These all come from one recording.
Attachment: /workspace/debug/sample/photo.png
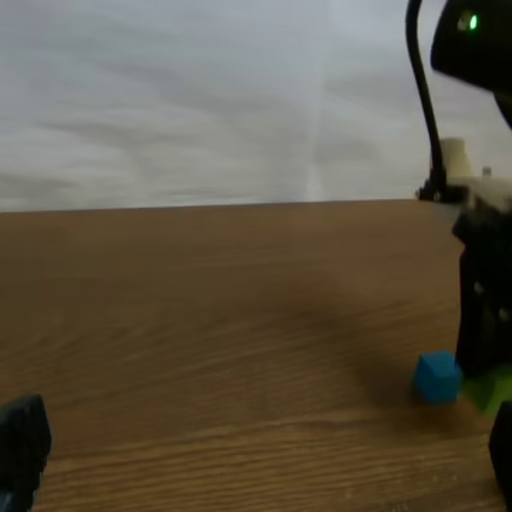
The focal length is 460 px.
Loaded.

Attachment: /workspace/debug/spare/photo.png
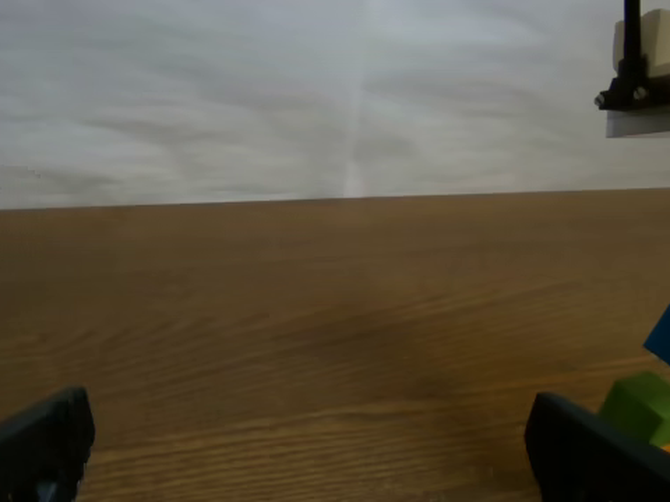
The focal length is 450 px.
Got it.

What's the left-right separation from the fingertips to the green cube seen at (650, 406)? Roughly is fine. Right 16 cm.
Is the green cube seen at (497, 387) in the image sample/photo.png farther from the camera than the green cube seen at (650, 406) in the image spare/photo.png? Yes.
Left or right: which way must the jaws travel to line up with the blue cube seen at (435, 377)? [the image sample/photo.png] Right.
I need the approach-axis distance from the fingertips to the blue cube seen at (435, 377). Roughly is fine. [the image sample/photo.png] ~20 cm.
